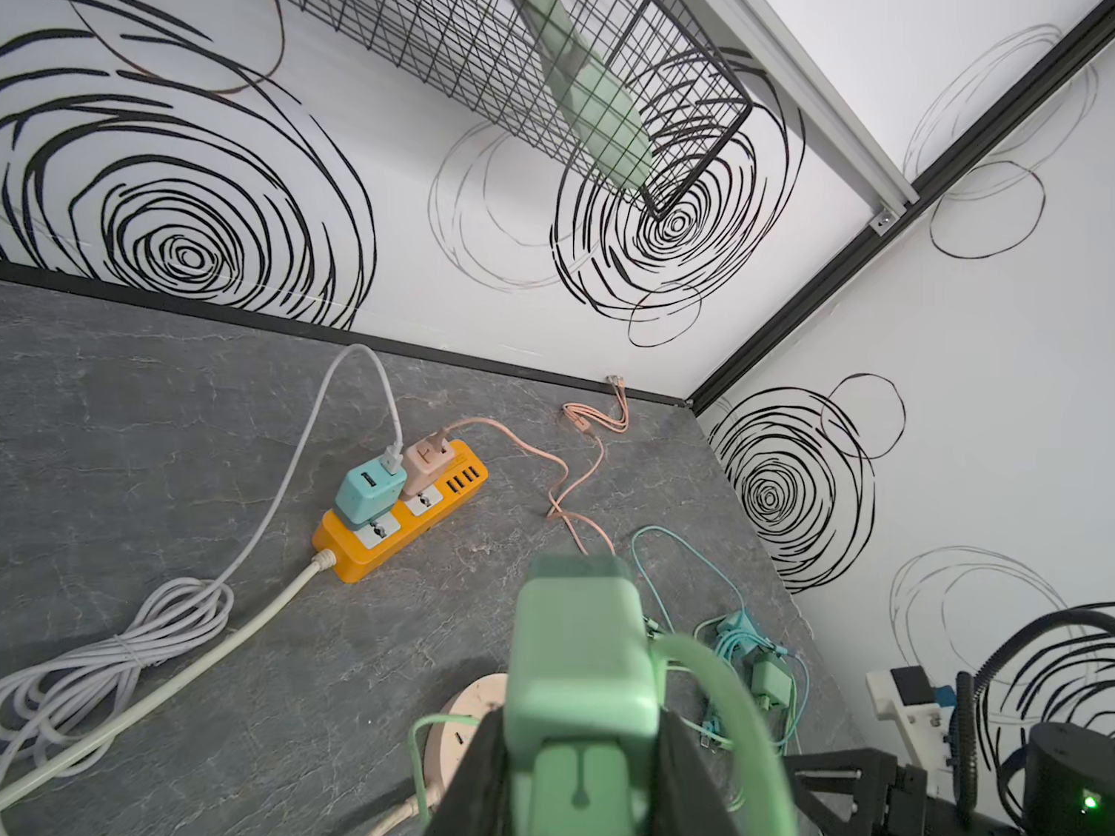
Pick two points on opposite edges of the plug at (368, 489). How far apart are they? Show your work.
True size: about 5.0 cm
Opposite edges: (349, 527), (383, 463)
Size in pixels = sqrt((383 - 349)^2 + (527 - 463)^2) = 72 px
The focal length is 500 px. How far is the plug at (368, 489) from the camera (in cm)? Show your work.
Distance from the camera = focal length * true size / size in pixels = 500 * 5.0 / 72 = 34.7 cm
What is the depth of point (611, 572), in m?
0.09
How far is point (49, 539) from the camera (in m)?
0.30
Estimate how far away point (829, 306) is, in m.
0.79
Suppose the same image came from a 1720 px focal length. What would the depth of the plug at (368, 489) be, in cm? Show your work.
Distance from the camera = focal length * true size / size in pixels = 1720 * 5.0 / 72 = 119.4 cm
